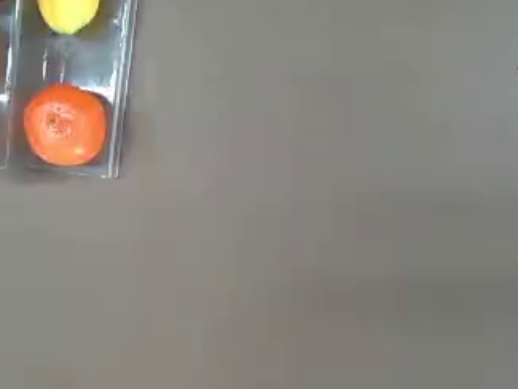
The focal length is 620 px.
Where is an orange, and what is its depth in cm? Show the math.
Position in the image: (62, 118)
Edges: (24, 125), (105, 125)
Apparent size = 105 - 24 = 81 px
Actual size ≈ 7.3 cm
Distance = focal length · actual size / apparent size = 620 · 7.3 / 81 = 55.9 cm
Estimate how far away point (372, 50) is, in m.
0.611
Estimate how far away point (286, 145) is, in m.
0.631
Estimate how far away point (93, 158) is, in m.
0.638
